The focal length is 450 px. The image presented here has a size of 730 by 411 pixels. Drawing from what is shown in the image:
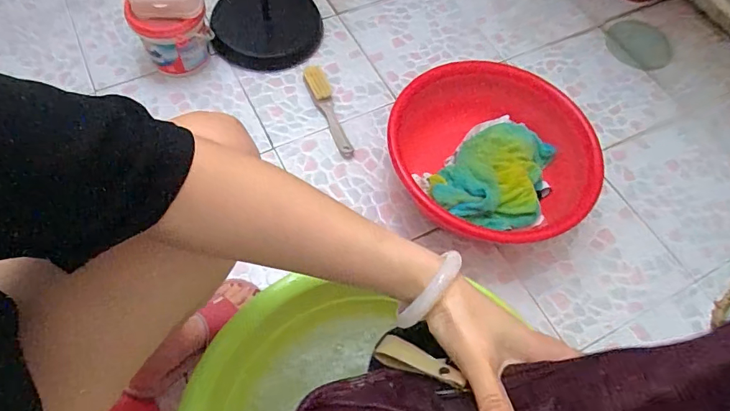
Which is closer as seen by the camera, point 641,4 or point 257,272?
point 257,272

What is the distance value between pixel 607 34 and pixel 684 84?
20.4cm

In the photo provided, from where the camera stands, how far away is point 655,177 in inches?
38.67

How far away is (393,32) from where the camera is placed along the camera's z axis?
1.068m

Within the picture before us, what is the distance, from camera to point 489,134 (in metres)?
0.865

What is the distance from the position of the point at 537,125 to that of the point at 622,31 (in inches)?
18.28

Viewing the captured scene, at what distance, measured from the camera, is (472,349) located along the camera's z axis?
308 millimetres

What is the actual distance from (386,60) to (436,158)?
257mm

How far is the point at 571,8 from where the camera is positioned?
1.176 meters

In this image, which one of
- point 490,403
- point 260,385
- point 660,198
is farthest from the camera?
point 660,198

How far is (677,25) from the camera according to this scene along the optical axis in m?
1.142

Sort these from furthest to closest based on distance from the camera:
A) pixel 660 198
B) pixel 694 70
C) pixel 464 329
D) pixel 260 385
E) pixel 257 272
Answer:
pixel 694 70 → pixel 660 198 → pixel 257 272 → pixel 260 385 → pixel 464 329

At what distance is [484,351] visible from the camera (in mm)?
308

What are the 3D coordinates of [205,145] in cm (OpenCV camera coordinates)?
(-11.4, -4.3, 30.6)

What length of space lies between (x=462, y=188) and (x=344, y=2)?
0.594 metres

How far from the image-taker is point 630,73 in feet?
3.580

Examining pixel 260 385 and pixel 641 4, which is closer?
pixel 260 385

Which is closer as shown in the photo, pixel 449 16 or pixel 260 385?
pixel 260 385

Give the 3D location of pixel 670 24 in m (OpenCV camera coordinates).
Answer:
(0.741, -0.445, 1.145)

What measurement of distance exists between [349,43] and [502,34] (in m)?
0.377

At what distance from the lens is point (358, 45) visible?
1054 mm

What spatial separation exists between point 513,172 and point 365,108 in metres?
0.342

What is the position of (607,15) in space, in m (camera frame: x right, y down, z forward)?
(0.602, -0.478, 1.156)
